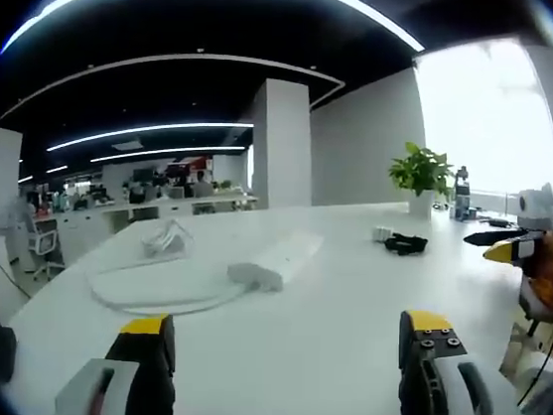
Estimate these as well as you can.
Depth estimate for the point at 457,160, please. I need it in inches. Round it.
64 inches.
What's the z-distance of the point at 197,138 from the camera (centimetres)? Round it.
492 centimetres.
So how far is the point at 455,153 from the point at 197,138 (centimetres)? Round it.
529 centimetres.
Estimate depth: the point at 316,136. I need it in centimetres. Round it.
409 centimetres.
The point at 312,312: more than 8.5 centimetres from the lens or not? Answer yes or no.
Yes.
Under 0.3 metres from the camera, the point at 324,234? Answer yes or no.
No.
